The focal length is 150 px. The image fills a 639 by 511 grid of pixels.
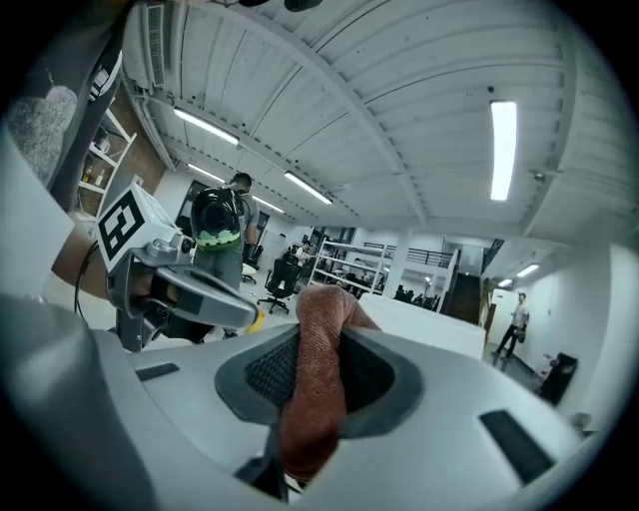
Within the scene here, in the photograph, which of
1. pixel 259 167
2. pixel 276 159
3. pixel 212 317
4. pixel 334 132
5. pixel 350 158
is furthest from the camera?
pixel 259 167

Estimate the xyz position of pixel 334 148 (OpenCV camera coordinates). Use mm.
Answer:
(212, -1611, 2064)

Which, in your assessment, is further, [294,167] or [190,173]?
[190,173]

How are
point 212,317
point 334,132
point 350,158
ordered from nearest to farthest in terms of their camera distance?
point 212,317 → point 334,132 → point 350,158

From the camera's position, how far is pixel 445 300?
11.482 ft

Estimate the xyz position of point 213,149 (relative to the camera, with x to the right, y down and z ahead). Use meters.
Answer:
(-2.675, -2.558, 2.839)

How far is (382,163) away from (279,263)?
95.29 inches

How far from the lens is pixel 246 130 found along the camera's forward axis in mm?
2079

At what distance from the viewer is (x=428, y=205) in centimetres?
244.6

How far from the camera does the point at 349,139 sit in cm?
179.7

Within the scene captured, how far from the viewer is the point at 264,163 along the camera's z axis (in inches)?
119.71

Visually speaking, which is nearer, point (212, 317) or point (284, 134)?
point (212, 317)

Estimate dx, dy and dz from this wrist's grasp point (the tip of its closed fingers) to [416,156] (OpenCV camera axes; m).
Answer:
(1.268, -1.324, 1.497)

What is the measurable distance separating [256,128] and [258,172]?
5.270ft

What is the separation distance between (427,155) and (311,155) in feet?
6.058

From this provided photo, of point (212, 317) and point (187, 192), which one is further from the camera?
point (187, 192)

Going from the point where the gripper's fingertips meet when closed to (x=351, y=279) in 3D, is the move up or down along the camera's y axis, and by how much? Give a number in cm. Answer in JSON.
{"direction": "down", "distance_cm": 60.1}

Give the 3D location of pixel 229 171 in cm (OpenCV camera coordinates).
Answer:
(-270.7, -239.1, 373.6)

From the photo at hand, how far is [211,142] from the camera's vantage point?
2.552m

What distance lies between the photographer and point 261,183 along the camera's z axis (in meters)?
4.119

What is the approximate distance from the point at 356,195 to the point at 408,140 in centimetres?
179.0

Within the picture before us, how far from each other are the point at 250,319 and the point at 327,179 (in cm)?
329.4

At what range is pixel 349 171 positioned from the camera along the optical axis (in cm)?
249.2

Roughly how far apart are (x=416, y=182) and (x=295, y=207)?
3.667 meters

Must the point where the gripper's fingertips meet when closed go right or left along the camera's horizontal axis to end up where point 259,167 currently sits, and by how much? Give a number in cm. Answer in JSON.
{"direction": "left", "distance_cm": 151.0}

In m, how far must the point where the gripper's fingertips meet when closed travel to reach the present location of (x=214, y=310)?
0.088

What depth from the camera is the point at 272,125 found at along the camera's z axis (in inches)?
74.66
